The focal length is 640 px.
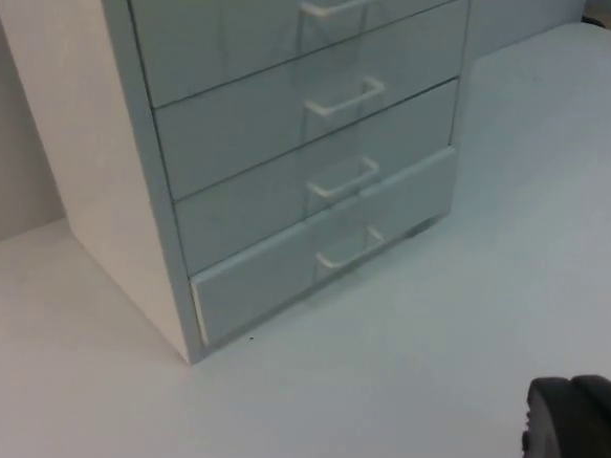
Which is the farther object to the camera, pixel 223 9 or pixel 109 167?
pixel 109 167

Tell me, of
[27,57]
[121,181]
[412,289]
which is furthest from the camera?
[412,289]

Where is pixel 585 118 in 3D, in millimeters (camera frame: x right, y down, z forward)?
(391, -153, 903)

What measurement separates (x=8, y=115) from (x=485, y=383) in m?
0.54

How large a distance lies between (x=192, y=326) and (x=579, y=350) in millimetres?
341

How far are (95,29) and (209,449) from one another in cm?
31.6

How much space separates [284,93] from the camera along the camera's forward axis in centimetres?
49.2

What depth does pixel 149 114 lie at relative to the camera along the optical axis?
0.43 meters

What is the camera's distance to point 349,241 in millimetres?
627

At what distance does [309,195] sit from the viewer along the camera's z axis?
1.858ft

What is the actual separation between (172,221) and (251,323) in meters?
0.17

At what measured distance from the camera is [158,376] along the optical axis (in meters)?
0.57

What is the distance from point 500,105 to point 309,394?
59.1 cm

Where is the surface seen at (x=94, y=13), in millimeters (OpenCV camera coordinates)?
(-125, -128, 391)

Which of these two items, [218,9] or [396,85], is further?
[396,85]

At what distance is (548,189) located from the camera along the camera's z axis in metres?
0.77

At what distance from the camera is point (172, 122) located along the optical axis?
44.1 centimetres

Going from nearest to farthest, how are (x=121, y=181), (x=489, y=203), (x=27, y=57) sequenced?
(x=121, y=181) < (x=27, y=57) < (x=489, y=203)

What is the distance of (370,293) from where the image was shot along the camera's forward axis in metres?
0.64

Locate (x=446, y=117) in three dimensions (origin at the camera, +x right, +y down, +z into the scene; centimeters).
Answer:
(14.2, -11.1, 64.8)

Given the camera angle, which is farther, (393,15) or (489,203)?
(489,203)

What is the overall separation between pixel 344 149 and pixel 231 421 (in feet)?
0.82

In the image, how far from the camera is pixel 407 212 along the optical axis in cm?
67.2
